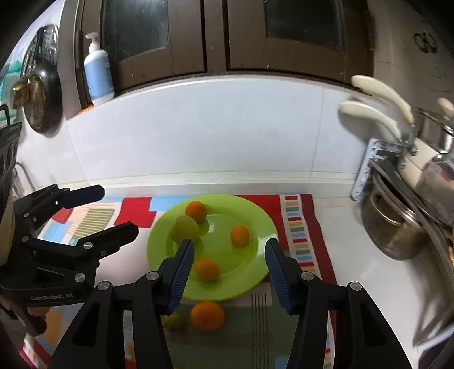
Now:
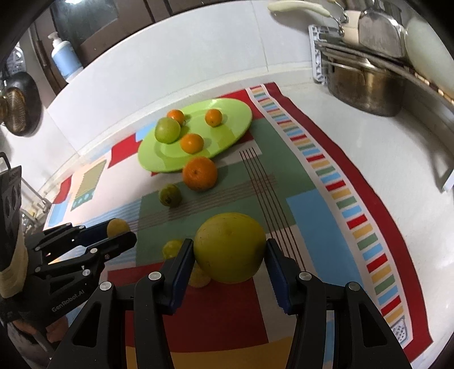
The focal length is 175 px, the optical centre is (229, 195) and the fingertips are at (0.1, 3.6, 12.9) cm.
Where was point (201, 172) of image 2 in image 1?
[210, 323]
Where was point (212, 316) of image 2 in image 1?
out of view
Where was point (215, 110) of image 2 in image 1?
[244, 228]
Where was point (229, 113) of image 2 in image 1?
[255, 233]
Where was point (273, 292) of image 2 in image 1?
out of view
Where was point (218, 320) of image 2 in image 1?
out of view
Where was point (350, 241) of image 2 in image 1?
out of view
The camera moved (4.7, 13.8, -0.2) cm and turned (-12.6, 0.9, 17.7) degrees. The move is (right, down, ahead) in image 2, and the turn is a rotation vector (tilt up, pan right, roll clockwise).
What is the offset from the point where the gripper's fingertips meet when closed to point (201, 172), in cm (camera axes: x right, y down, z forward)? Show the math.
Same point in image 1: (210, 323)
Lens distortion: too large to triangulate
Depth by eye ≈ 19.5 cm
Right of the camera = (x − centre x) × depth / focal length = (201 − 229) × 19.5 / 175 = -3.1 cm
Down from the camera = (y − centre y) × depth / focal length = (172 − 195) × 19.5 / 175 = -2.6 cm
From the fingertips = (right, down, depth) − fingertips = (-3.1, -2.6, 19.5) − (0.1, 3.6, 12.9) = (-3.2, -6.2, 6.6) cm
Between the fingers? no
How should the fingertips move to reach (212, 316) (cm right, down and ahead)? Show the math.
Same point in image 1: out of view, so can't triangulate
Depth by eye ≈ 12.8 cm
Right of the camera ≈ -1.5 cm
Down from the camera ≈ 10.8 cm
From the fingertips = (right, down, depth) − fingertips = (-1.5, 10.8, 12.8) − (0.1, 3.6, 12.9) = (-1.6, 7.2, -0.1) cm
Between the fingers? no
